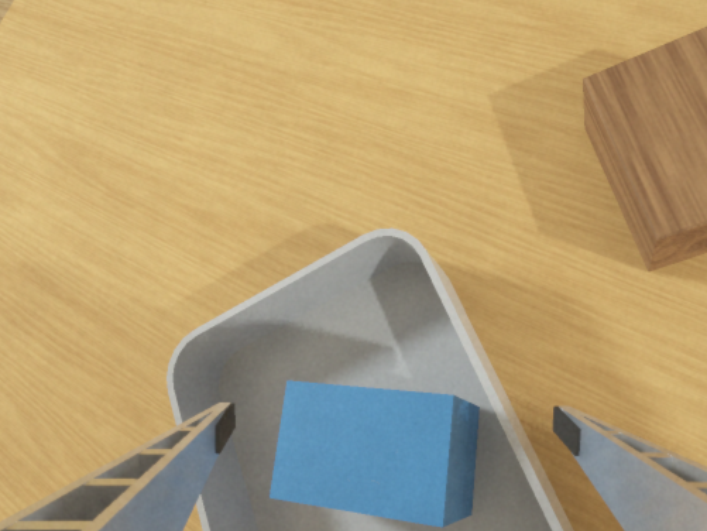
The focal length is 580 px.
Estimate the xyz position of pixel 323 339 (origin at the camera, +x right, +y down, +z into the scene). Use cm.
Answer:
(-1.3, 3.3, 25.7)

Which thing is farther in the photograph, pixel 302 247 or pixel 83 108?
pixel 83 108

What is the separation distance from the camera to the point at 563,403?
21.4cm

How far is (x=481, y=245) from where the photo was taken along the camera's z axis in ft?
0.805

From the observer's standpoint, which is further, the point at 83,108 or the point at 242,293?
the point at 83,108

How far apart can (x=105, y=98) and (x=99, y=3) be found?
3.05 inches

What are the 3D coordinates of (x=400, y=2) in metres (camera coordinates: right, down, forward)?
(0.024, -0.134, 0.302)

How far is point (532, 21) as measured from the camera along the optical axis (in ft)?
0.882

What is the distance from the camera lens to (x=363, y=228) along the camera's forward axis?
0.270 metres

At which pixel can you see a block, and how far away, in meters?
(377, 452), 0.186 meters

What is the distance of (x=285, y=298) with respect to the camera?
0.800 feet

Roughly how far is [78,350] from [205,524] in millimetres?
142

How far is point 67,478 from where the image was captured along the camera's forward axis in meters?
0.291

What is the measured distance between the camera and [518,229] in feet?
0.791

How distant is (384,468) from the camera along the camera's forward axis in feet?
0.603

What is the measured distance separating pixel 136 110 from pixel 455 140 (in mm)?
197

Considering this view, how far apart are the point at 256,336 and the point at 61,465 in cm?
12.6
